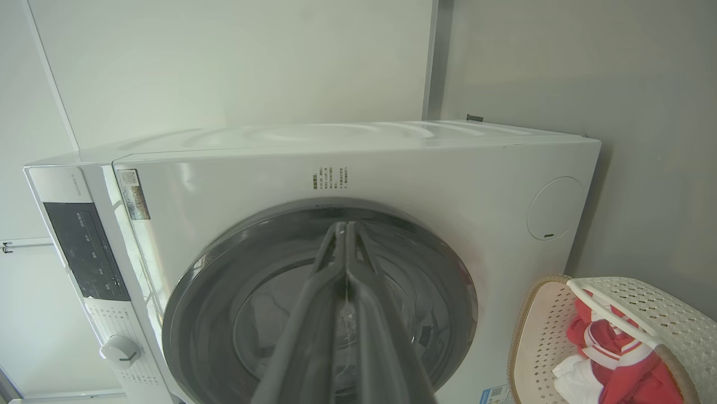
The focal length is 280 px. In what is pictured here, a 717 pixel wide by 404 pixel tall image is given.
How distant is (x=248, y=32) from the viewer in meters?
0.787

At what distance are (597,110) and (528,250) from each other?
265 mm

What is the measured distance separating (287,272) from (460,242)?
0.276 meters

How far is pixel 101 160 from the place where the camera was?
1.154 feet

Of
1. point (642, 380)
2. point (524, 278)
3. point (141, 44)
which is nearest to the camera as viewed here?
point (642, 380)

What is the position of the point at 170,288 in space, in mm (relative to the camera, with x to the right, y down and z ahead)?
(-275, 94, 400)

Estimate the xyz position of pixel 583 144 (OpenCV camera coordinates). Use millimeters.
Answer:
(347, -123, 419)

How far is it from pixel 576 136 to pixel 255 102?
83.2 cm

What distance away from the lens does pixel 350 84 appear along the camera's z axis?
2.897 ft

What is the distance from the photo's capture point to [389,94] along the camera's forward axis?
36.01 inches

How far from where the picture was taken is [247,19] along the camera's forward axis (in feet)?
2.538

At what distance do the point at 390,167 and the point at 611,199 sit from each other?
378 mm

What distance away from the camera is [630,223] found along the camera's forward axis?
0.417m

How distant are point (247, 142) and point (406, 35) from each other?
2.303 feet

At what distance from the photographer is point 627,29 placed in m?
0.396

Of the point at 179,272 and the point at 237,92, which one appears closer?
the point at 179,272

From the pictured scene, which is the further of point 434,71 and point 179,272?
point 434,71

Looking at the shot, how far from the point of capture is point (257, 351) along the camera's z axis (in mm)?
486

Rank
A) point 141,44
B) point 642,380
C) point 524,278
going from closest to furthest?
point 642,380, point 524,278, point 141,44

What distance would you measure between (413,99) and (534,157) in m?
0.617

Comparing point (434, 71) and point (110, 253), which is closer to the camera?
point (110, 253)

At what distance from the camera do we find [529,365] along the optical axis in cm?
49.1

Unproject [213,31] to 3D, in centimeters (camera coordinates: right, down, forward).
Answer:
(-41.2, -54.6, 77.1)
